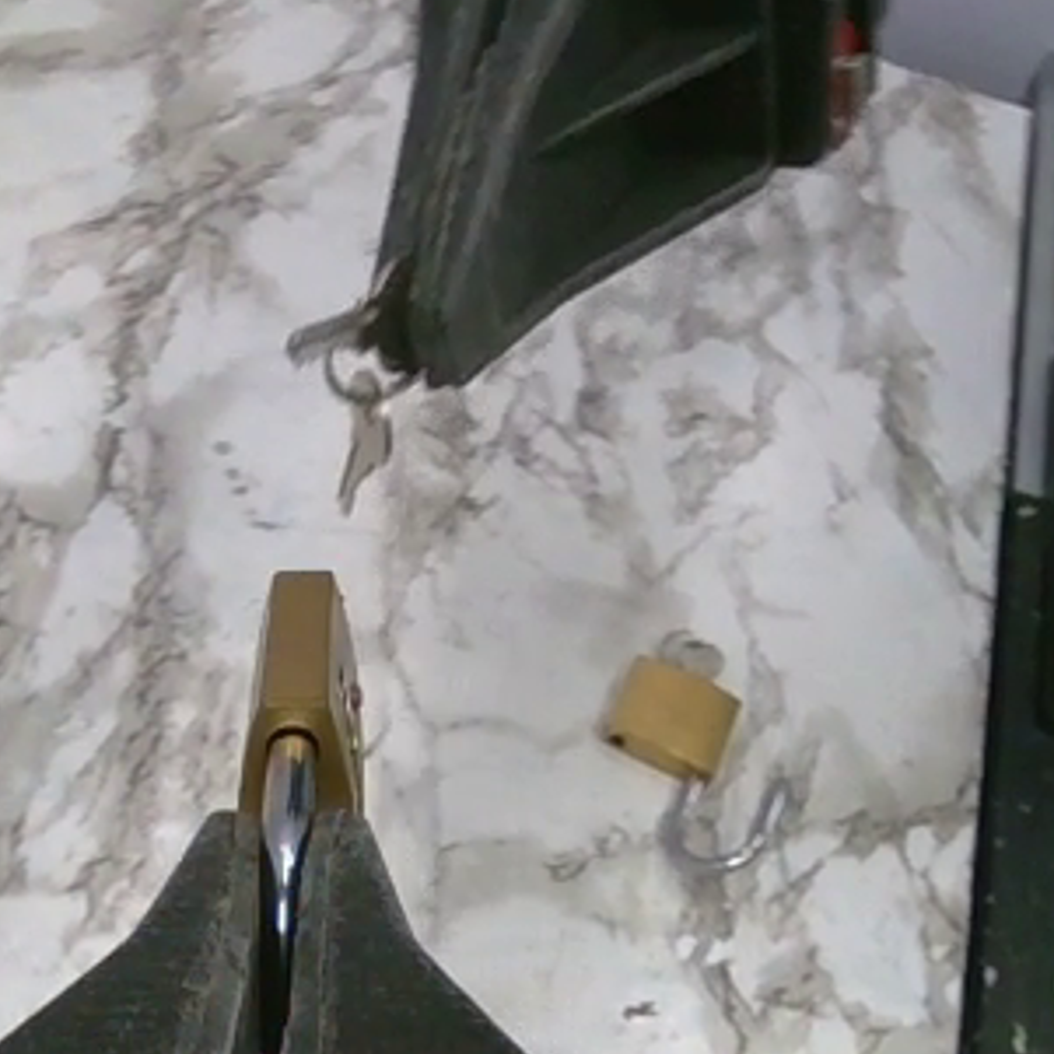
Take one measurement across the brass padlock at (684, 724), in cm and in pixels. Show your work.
Real size ≈ 3.8 cm
Endpoints: (618, 691), (727, 746)
Size in pixels = √((727 - 618)² + (746 - 691)²) = 122 px
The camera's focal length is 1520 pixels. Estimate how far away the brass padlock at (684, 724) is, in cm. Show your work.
Depth = focal length × real size / size in pixels = 1520 × 3.8 / 122 = 47.3 cm
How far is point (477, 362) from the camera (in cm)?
22.2
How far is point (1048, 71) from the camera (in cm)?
73.5
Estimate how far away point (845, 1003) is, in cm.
44.1
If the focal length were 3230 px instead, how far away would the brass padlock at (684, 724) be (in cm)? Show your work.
Depth = focal length × real size / size in pixels = 3230 × 3.8 / 122 = 100.6 cm
